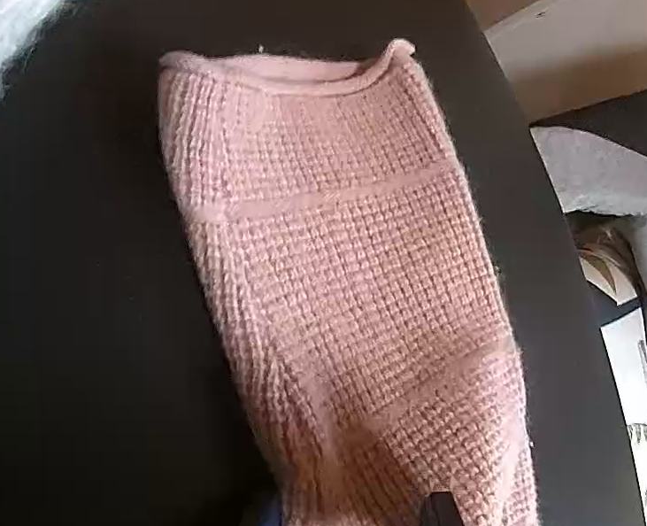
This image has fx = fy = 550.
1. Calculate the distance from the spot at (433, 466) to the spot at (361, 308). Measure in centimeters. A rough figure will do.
4 centimeters
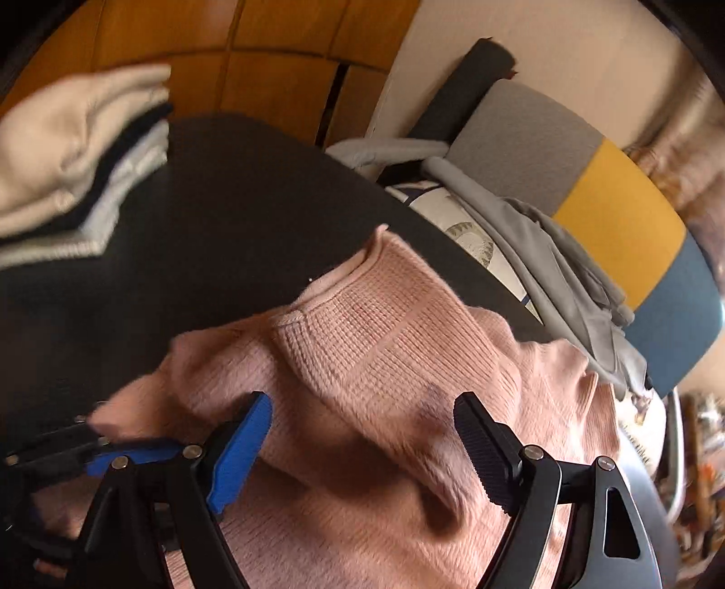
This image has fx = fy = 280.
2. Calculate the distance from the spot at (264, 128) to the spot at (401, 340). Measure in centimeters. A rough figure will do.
54 centimeters
